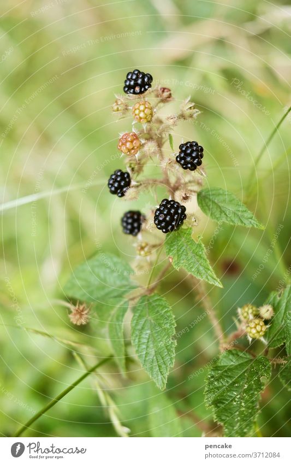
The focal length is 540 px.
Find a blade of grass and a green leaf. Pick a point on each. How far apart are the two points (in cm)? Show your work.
Blade of grass: at (60, 397), depth ≈ 28.6 cm
Green leaf: at (154, 336), depth ≈ 25.3 cm
Offset across the image ≈ 6.2 cm
Depth offset = 28.6 − 25.3 = 3.3 cm
Total distance = √(offset across the image² + depth offset²) = √(6.2² + 3.3²) = 7.0 cm
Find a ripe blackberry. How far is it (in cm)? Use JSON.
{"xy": [169, 215], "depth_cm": 23.3}
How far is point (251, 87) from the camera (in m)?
0.374
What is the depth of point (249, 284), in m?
0.331
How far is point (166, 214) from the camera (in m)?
0.233
